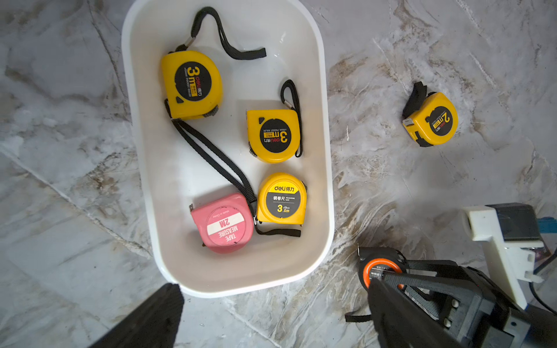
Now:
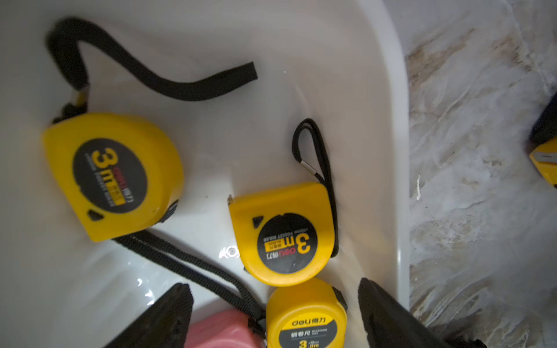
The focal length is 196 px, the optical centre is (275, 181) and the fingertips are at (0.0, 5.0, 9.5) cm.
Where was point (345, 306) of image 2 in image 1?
[306, 188]
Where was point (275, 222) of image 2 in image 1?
[270, 122]
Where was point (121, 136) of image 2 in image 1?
[204, 63]
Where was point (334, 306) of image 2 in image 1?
[299, 182]
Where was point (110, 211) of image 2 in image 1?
[187, 99]
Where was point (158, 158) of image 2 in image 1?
[218, 77]
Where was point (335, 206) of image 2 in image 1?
[301, 122]
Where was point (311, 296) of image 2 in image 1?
[286, 174]
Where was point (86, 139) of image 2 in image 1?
[187, 61]
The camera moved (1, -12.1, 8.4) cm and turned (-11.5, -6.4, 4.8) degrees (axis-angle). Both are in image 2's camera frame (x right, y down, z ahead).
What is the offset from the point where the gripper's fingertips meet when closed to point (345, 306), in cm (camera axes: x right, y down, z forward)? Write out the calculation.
In image 1: (306, 188)
Lens distortion: small
With the camera's turn undone = (306, 188) rotated by (11.5, 6.4, -4.8) degrees = (328, 144)
Disparity in y = 144 − 306 = -162 px
Pixels from centre = 144 − 181 = -37 px
Depth = (focal length × move down − pixels from centre × move ahead) / disparity = (196 × (-12.1) − (-37) × 8.4) / (-162) = (-2371.6 − (-310.8)) / (-162) = -2060.8 / (-162) = 12.7 cm
Right of the camera ≈ 4.6 cm
Down from the camera ≈ 7.6 cm
Offset = (right, down, depth) − fingertips = (4.6, 7.6, 12.7) − (0.0, 5.0, 9.5) = (4.6, 2.6, 3.2) cm
Between the fingers? no
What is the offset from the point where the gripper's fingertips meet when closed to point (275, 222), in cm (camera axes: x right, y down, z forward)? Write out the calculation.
In image 1: (270, 122)
Lens distortion: small
With the camera's turn undone = (270, 122) rotated by (11.5, 6.4, -4.8) degrees = (285, 75)
Disparity in y = 75 − 222 = -147 px
Pixels from centre = 75 − 181 = -106 px
Depth = (focal length × move down − pixels from centre × move ahead) / disparity = (196 × (-12.1) − (-106) × 8.4) / (-147) = (-2371.6 − (-890.4)) / (-147) = -1481.2 / (-147) = 10.1 cm
Right of the camera = (x − centre x) × depth / focal length = (275 − 275) × 10.1 / 196 = 0.0 cm
Down from the camera = (y − centre y) × depth / focal length = (222 − 181) × 10.1 / 196 = 2.1 cm
Offset = (right, down, depth) − fingertips = (0.0, 2.1, 10.1) − (0.0, 5.0, 9.5) = (0.0, -2.9, 0.6) cm
Between the fingers? no
